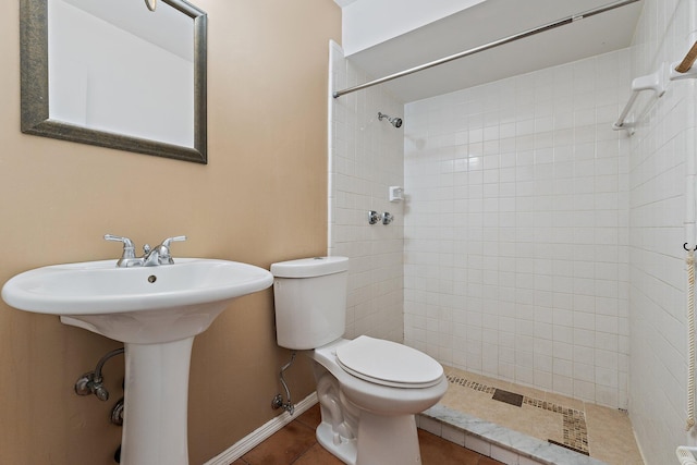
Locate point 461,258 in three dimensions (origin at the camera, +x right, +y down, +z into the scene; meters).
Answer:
(0.82, 0.19, 2.24)

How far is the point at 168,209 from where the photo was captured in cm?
110

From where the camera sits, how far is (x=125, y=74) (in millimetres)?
1000

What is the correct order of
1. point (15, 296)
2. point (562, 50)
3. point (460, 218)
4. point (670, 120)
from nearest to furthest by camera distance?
point (15, 296), point (670, 120), point (562, 50), point (460, 218)

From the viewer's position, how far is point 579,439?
1.45 metres

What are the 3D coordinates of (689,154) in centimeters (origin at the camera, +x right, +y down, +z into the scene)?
(101, -23, 92)

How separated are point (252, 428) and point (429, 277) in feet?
5.06

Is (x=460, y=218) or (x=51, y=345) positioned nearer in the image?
(x=51, y=345)

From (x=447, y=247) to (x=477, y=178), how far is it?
0.54 meters

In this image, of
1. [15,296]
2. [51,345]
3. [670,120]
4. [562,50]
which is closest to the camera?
[15,296]

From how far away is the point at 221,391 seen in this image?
1253 millimetres

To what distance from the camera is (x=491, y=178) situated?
2125 mm

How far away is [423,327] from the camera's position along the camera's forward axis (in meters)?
2.39

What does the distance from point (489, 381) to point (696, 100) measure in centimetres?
178

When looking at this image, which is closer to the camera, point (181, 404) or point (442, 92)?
point (181, 404)

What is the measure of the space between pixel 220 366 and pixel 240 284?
0.71 meters

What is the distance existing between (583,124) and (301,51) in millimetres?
1682

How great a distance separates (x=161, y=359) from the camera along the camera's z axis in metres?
0.80

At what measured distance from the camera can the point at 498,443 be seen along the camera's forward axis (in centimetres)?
136

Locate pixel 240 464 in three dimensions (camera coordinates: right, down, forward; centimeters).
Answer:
(-44, 95, 127)

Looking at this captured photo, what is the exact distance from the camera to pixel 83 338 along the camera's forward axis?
908 mm

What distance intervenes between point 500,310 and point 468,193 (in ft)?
2.73
